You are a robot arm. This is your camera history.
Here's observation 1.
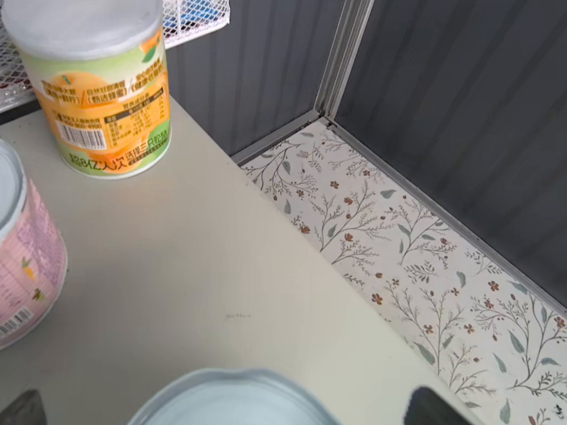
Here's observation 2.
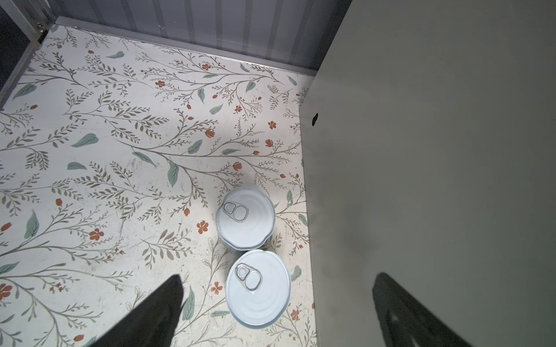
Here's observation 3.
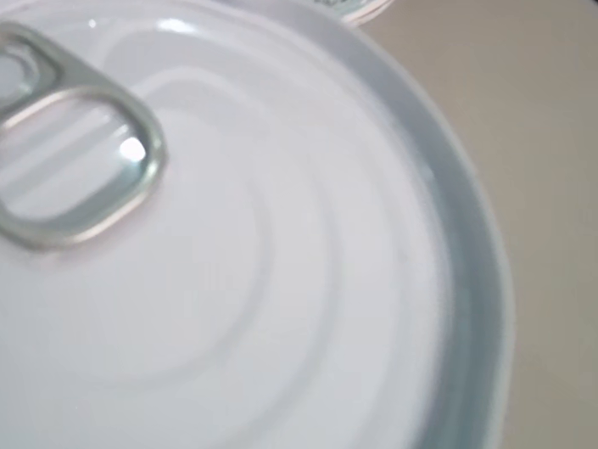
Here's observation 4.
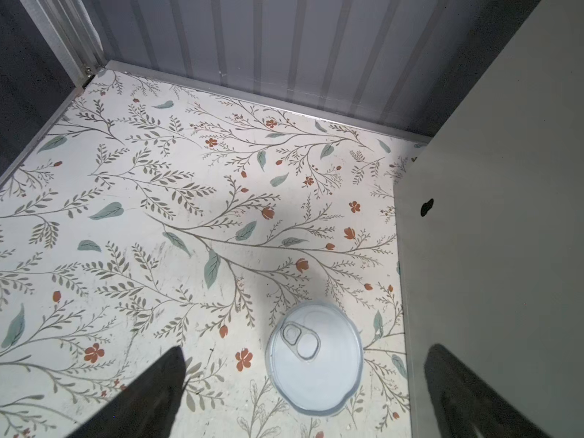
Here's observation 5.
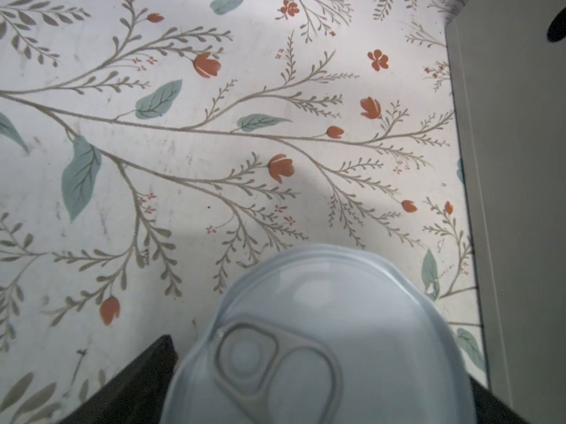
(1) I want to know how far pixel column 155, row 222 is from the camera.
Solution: 11.9 centimetres
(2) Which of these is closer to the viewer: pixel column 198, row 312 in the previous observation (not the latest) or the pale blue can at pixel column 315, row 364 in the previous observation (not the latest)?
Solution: the pale blue can at pixel column 315, row 364 in the previous observation (not the latest)
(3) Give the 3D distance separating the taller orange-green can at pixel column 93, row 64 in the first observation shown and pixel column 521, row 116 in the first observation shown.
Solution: 63.4 centimetres
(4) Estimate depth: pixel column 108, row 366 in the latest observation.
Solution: 10.2 centimetres
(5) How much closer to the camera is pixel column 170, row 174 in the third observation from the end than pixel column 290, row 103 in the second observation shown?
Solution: 35.2 centimetres
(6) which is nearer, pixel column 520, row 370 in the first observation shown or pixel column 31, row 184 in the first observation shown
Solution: pixel column 31, row 184 in the first observation shown
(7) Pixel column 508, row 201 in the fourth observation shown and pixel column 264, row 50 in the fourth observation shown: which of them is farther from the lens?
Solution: pixel column 264, row 50 in the fourth observation shown
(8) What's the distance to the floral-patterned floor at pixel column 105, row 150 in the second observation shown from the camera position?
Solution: 28.9 centimetres
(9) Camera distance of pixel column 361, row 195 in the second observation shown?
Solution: 20.2 centimetres
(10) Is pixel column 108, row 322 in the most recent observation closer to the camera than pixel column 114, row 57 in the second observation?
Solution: yes
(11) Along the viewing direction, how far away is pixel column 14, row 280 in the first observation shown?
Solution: 13.3 centimetres
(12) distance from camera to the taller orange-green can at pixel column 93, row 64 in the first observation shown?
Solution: 15.5 centimetres
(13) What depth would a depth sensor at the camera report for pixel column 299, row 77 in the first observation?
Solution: 73.7 centimetres
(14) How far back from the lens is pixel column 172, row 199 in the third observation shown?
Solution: 6.0 centimetres
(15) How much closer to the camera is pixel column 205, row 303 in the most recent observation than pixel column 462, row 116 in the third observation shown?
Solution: 4.5 centimetres
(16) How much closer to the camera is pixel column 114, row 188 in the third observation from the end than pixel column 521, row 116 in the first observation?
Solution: 55.2 centimetres
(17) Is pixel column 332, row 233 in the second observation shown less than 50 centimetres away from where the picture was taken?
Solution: yes
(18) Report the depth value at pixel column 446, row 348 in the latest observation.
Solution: 6.2 centimetres
